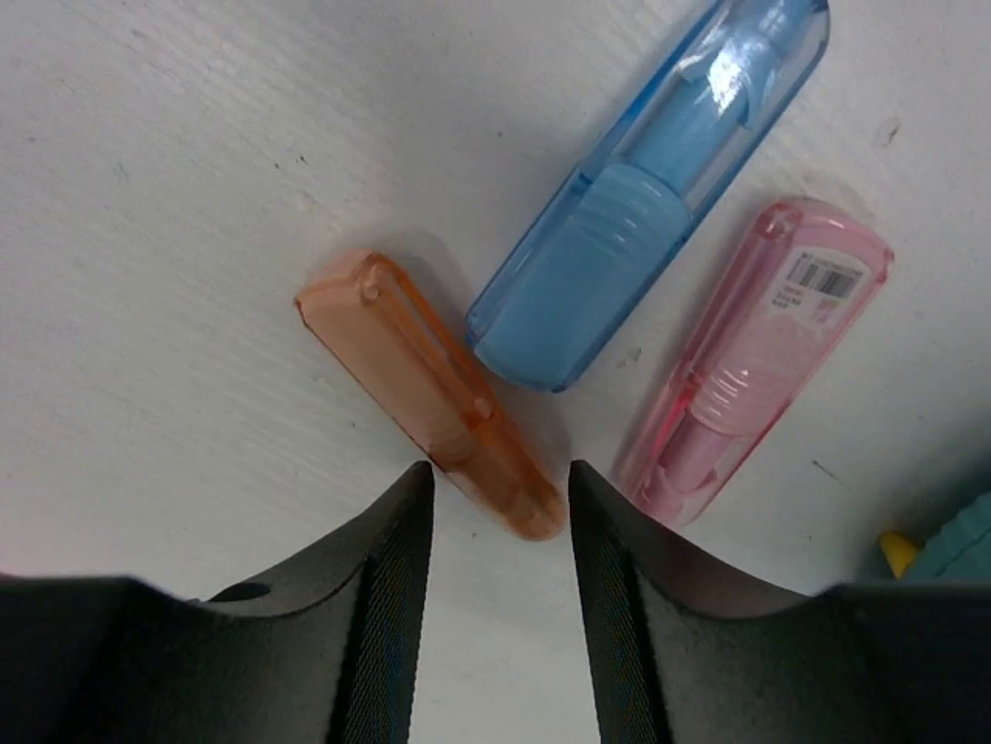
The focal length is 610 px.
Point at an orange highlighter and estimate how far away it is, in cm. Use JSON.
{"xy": [363, 306], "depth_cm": 11.4}
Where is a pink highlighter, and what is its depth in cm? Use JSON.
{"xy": [810, 267], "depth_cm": 11.5}
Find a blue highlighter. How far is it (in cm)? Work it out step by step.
Location: (635, 200)
Opposite edges: (601, 141), (702, 218)
Apparent size = sqrt((702 - 601)^2 + (218 - 141)^2) = 127 px
True size ≈ 2.3 cm
Depth = focal length * true size / apparent size = 610 * 2.3 / 127 = 11.0 cm
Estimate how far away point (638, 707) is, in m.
0.071
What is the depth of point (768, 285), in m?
0.118
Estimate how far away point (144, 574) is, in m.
0.181
